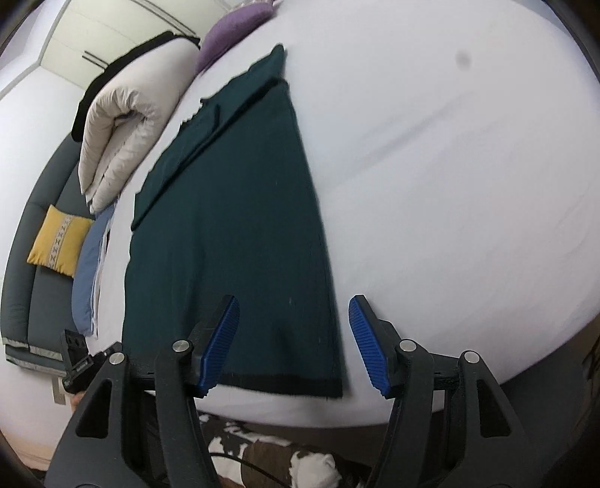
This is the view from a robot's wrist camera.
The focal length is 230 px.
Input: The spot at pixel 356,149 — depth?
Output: ~0.193 metres
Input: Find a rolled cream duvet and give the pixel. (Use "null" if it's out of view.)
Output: 124,127
